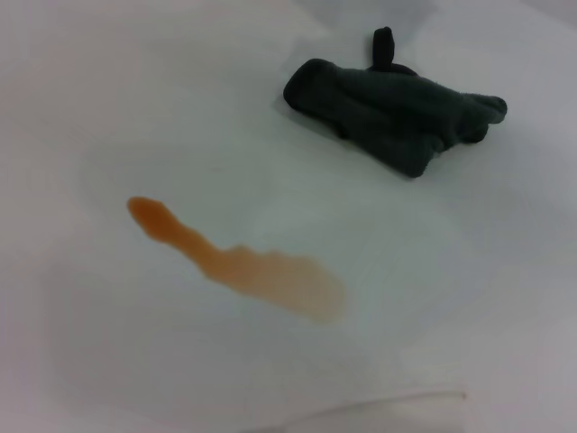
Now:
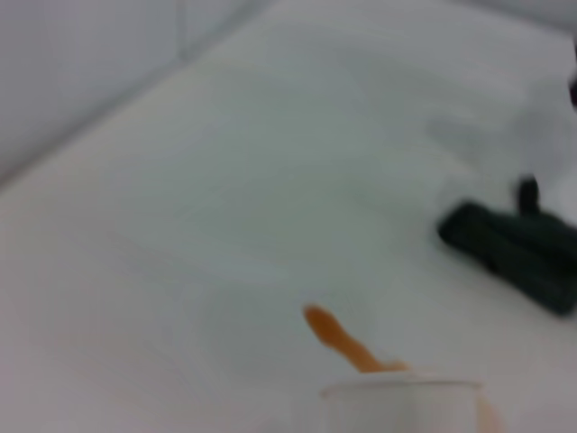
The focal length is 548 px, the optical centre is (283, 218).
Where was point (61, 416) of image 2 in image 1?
out of view
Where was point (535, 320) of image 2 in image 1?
[386, 188]
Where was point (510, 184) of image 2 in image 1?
[366, 41]
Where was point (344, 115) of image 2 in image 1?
out of view
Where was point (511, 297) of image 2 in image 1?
[363, 165]
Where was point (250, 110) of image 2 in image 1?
out of view
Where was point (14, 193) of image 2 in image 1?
out of view
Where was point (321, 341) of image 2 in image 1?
[150, 237]
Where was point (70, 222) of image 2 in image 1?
out of view
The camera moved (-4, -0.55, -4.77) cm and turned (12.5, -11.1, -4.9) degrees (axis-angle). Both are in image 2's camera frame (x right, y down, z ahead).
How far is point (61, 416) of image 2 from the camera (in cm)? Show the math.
In image 1: out of view, so can't triangulate
Estimated depth ≈ 28.4 cm
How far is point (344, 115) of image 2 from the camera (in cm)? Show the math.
In image 1: out of view, so can't triangulate
Estimated depth ≈ 54.1 cm
